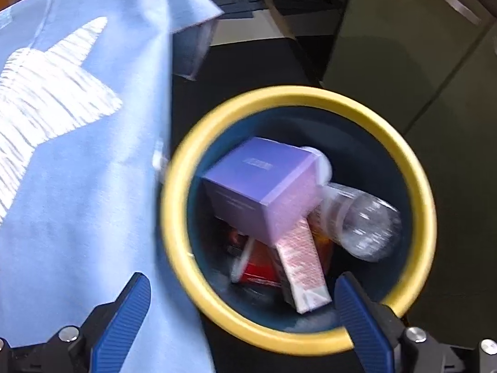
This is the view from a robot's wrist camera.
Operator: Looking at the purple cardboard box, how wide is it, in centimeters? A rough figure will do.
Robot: 10 centimeters
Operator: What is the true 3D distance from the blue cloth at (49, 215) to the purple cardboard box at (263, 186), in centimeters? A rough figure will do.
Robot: 16 centimeters
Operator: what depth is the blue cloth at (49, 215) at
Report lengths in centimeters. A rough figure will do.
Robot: 16 centimeters
